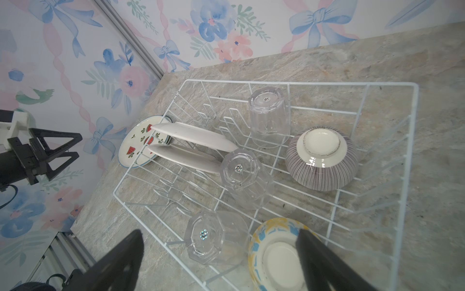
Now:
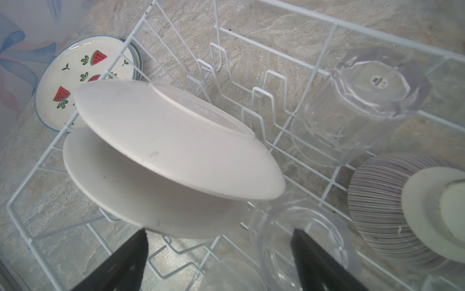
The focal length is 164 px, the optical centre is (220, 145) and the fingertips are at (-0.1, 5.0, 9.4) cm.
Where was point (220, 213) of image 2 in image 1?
[211, 163]
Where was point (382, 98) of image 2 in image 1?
[268, 104]
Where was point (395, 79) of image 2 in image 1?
[273, 96]
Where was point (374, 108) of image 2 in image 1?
[265, 109]
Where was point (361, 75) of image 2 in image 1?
[259, 99]
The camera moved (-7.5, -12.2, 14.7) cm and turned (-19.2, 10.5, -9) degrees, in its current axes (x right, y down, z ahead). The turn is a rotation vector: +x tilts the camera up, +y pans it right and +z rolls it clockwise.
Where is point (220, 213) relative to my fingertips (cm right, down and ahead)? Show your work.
In image 1: (211, 163)
Lens distortion: small
Without the rotation = (211, 163) rotated by (19.2, -10.5, 9) degrees = (181, 103)
Disparity in y = 103 - 213 = -110 px
Pixels from centre = 103 - 145 = -42 px
Depth = (focal length × move down - pixels from centre × move ahead) / disparity = (164 × (-12.2) - (-42) × 14.7) / (-110) = (-2000.8 - (-617.4)) / (-110) = -1383.4 / (-110) = 12.6 cm
Right of the camera ≈ 0.0 cm
Down from the camera ≈ 4.8 cm
From the fingertips = (right, down, depth) - fingertips = (0.0, 4.8, 12.6) - (-0.1, 5.0, 9.4) = (0.1, -0.2, 3.2) cm
Would the fingertips close on that exact spot? no
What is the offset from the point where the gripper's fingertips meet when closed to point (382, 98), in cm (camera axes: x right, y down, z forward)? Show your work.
In image 1: (268, 104)
Lens distortion: small
Without the rotation = (268, 104) rotated by (19.2, -10.5, 9) degrees = (252, 48)
Disparity in x = 252 - 382 = -130 px
Pixels from centre = 252 - 220 = 32 px
Depth = (focal length × move right - pixels from centre × move ahead) / disparity = (164 × (-7.5) - 32 × 14.7) / (-130) = (-1230 - 470.4) / (-130) = -1700.4 / (-130) = 13.1 cm
Right of the camera ≈ 13.1 cm
Down from the camera ≈ -3.5 cm
From the fingertips = (right, down, depth) - fingertips = (13.1, -3.5, 13.1) - (-0.1, 5.0, 9.4) = (13.2, -8.5, 3.7) cm
Would the fingertips close on that exact spot? no
